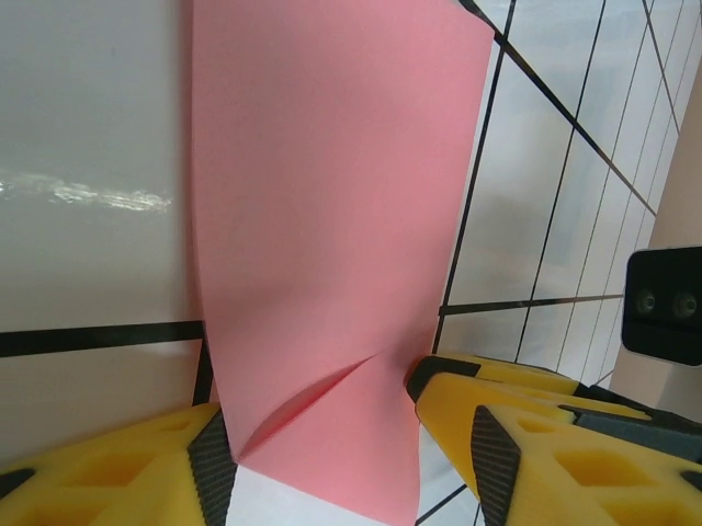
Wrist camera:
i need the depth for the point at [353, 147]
4.3 inches
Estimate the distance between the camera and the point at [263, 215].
3.7 inches
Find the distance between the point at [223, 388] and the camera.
3.8 inches
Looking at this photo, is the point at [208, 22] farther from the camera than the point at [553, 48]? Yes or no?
no
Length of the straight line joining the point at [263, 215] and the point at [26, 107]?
1.8 inches
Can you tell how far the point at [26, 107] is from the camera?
2.4 inches
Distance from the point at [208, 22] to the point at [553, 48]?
6.6 inches
